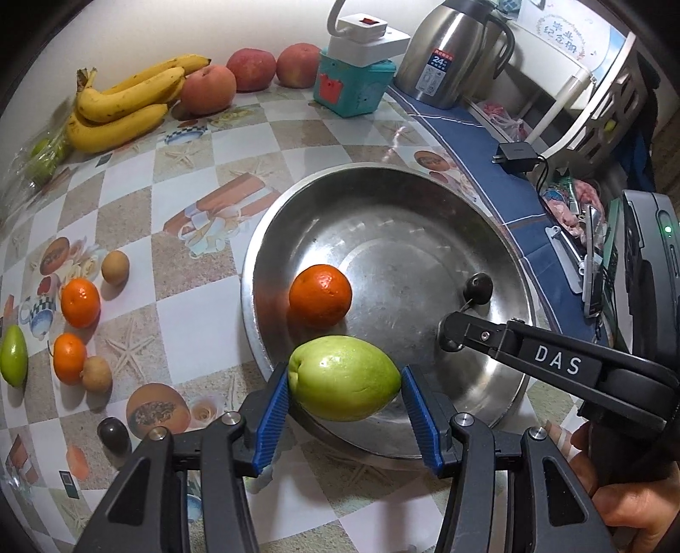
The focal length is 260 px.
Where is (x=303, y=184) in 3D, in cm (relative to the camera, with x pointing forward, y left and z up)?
(17.6, 3.0, 8.3)

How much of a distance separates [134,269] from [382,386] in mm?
196

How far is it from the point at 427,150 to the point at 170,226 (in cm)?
30.6

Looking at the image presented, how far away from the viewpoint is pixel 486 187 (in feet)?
0.961

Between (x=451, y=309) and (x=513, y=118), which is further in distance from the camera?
(x=513, y=118)

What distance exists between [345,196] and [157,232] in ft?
0.527

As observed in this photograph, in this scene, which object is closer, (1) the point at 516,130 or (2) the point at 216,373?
(2) the point at 216,373

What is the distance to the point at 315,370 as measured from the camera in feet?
0.342

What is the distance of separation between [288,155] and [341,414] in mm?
230

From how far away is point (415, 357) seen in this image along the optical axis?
0.604ft

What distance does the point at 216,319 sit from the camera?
16.1cm

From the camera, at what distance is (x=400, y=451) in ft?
0.435

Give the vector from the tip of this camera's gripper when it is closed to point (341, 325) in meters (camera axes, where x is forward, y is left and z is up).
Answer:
(0.049, 0.001, 0.017)

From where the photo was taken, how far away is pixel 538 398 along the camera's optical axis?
0.640ft

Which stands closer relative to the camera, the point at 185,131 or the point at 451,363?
the point at 451,363

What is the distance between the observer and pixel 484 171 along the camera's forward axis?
0.310 m

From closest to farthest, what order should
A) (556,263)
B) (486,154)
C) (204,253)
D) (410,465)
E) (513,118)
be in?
(410,465)
(204,253)
(556,263)
(486,154)
(513,118)

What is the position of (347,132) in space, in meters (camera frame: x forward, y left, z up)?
(0.261, -0.004, 0.195)

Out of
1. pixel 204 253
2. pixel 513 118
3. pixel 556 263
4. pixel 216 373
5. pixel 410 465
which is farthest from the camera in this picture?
pixel 513 118

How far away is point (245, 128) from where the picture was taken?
22.9cm

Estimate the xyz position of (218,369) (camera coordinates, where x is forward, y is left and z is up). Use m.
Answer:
(0.150, 0.081, -0.045)

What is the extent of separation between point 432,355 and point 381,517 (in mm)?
129

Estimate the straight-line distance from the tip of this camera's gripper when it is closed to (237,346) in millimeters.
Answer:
74

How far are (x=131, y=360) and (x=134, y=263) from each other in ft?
0.250

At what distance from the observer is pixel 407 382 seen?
0.106 meters

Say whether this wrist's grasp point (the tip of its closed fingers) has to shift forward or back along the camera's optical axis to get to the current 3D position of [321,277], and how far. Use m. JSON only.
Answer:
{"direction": "forward", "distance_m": 0.019}

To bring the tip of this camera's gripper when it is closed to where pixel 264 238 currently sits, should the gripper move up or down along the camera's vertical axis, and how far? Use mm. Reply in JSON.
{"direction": "up", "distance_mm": 73}
